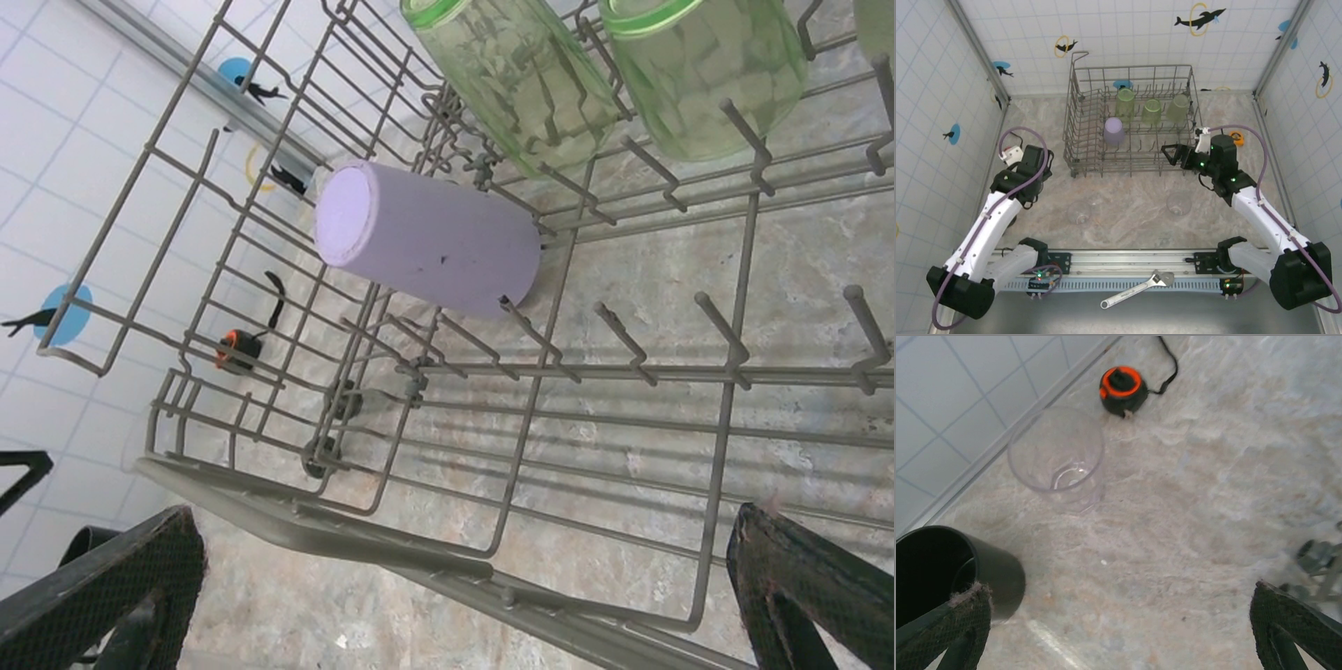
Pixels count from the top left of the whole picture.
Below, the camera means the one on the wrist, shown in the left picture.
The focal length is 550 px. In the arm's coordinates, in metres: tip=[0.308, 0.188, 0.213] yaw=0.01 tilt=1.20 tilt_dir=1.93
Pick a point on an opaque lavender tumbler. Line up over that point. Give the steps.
Opaque lavender tumbler: pixel (419, 240)
Where the gripper would land: (794, 640)
Offset right in the image ≈ -0.093 m
Offset up in the image ≈ 0.189 m
Image right, in the arm's axes = (cos(yaw), sin(yaw)) = (cos(0.01), sin(0.01)) = (1.000, 0.010)
Image up, in the arm's axes = (-sin(yaw), cos(yaw)) = (-0.010, 1.000)
Move = offset right * image right + offset up * image up = -0.093 * (1.000, 0.010) + 0.189 * (-0.010, 1.000) = (-0.095, 0.188) m
New position = tip + move = (0.308, 0.188) + (-0.095, 0.188) = (0.213, 0.376) m
Length of the move = sqrt((-0.095)^2 + 0.188^2) = 0.211 m
Lined up before moving (within 0.02 m)? 0.211 >= 0.02, so no
